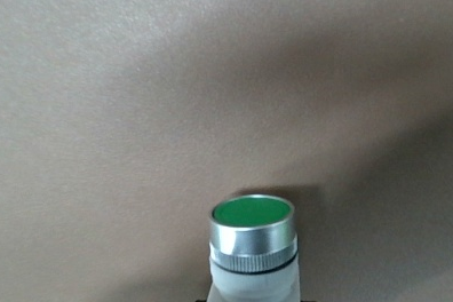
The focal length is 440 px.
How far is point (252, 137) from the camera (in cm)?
15.2
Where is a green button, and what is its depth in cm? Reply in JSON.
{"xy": [249, 212], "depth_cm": 14.3}
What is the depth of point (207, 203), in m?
0.16
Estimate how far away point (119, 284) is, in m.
0.17
